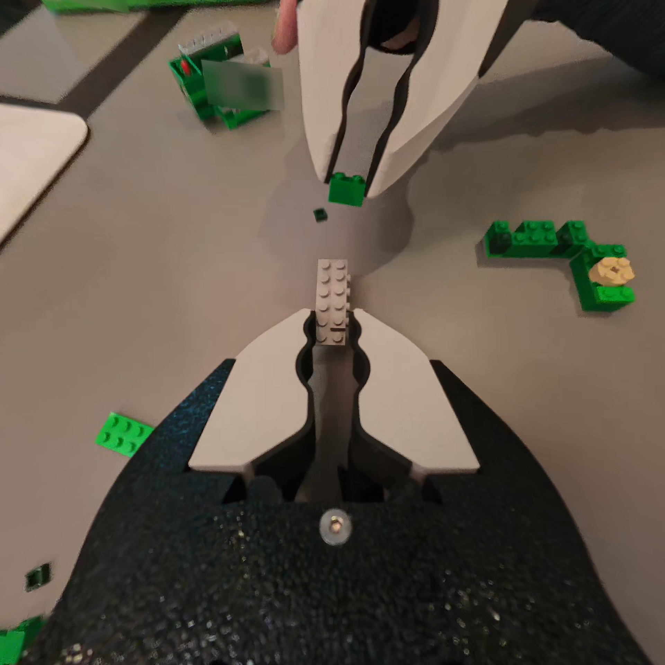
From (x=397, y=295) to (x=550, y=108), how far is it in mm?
203

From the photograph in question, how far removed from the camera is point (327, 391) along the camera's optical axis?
0.150m

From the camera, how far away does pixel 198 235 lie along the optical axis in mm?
195

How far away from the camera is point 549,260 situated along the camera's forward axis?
169mm

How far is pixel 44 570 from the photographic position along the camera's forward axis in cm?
12.7

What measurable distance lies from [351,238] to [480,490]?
159 millimetres

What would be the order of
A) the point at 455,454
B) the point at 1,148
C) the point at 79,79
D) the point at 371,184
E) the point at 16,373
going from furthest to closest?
the point at 79,79 > the point at 1,148 > the point at 16,373 > the point at 371,184 > the point at 455,454

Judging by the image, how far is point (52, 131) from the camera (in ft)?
0.789

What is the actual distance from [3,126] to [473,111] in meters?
0.404

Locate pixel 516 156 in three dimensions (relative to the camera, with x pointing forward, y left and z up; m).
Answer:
(0.200, -0.132, 0.126)

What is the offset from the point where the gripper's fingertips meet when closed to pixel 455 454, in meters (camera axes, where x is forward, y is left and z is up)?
(-0.078, -0.029, -0.038)

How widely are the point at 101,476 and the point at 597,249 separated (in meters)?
0.285

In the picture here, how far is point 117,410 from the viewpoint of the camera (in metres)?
0.154

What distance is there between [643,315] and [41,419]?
337mm

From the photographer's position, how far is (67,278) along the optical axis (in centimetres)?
18.9

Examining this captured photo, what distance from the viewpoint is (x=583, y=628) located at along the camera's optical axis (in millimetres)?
40

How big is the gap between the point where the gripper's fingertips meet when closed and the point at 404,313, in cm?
4.6

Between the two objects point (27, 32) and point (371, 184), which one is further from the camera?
point (27, 32)

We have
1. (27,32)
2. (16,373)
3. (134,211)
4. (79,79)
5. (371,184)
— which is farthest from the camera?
(27,32)

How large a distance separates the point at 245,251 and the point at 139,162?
133 mm

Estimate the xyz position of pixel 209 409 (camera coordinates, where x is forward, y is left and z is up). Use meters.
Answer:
(0.076, 0.034, -0.021)

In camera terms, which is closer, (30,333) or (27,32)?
(30,333)

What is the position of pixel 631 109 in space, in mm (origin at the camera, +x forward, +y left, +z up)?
(208, -224, 167)

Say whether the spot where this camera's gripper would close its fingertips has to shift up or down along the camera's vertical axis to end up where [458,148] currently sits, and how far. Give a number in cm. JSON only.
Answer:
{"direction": "up", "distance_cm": 12.7}

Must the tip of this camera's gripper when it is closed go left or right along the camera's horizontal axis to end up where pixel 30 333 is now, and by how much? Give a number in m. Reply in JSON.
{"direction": "left", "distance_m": 0.190}

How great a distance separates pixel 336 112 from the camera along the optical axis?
10.9cm

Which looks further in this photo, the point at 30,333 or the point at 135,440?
the point at 30,333
